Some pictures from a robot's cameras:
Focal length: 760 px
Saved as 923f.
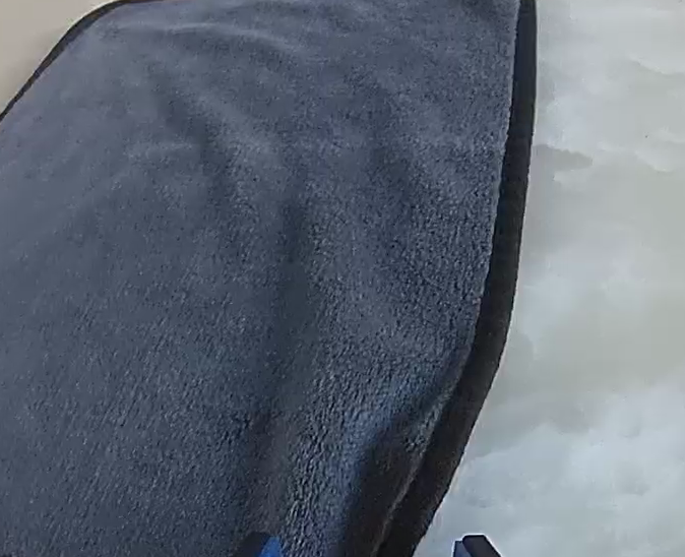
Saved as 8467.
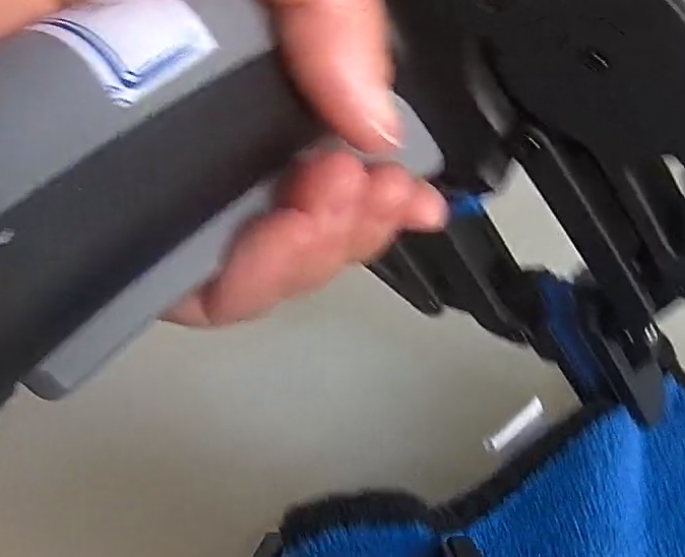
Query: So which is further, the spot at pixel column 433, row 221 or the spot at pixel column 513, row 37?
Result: That would be the spot at pixel column 433, row 221.
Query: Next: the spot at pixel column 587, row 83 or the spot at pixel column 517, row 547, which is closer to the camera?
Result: Going with the spot at pixel column 587, row 83.
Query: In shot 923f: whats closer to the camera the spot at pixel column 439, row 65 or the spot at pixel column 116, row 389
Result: Pretty sure it's the spot at pixel column 116, row 389.
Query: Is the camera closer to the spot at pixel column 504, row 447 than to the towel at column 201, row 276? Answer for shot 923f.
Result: yes
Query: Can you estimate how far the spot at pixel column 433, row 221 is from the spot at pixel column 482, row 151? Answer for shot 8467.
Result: Looks like 0.7 inches.
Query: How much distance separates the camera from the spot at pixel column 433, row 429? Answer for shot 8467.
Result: Close to 9.0 inches.
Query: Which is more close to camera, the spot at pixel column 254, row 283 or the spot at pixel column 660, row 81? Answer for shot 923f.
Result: I'd say the spot at pixel column 254, row 283.
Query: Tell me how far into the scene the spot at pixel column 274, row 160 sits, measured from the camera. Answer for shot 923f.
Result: I'd say 11.3 inches.
